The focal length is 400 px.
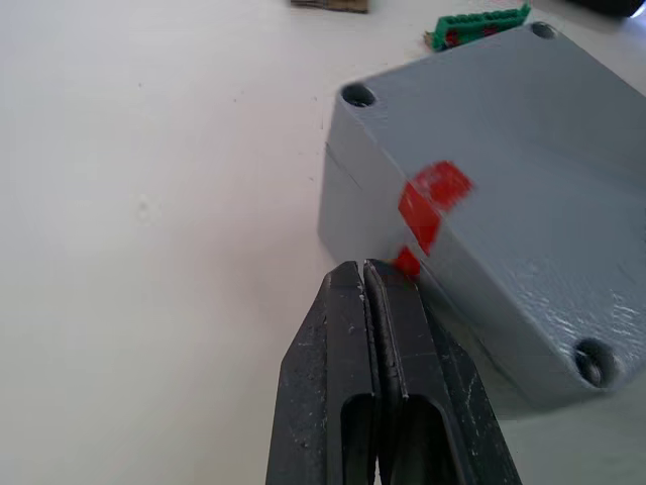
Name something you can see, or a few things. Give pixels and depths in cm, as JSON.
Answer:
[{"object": "lid", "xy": [505, 152], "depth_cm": 7.8}]

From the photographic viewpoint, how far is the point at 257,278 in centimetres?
12.3

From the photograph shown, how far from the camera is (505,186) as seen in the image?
0.245ft

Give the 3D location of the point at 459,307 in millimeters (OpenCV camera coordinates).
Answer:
(26, 13, 77)

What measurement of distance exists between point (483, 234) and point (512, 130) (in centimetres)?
2.5

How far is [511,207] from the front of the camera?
74 mm

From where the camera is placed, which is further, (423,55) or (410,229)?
(423,55)

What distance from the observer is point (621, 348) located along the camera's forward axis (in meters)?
0.06

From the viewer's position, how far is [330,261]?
12.8cm

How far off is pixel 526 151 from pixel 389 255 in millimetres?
35

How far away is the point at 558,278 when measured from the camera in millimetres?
69

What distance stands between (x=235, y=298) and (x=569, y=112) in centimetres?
9.8

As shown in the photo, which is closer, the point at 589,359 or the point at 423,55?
the point at 589,359

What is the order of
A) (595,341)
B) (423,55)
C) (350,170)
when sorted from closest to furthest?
(595,341) → (350,170) → (423,55)

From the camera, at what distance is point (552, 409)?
0.07m

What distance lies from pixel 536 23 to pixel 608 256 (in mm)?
68

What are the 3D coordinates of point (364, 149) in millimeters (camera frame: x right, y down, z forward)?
(8, -19, 82)

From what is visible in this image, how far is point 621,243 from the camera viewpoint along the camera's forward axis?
0.243ft
